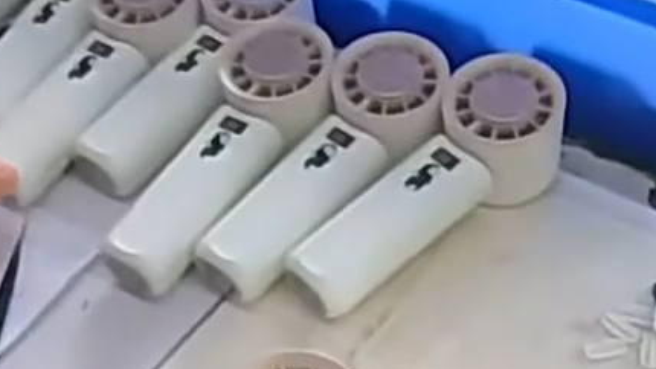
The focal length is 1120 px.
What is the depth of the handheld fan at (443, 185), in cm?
51.6
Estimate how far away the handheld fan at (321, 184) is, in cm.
52.7
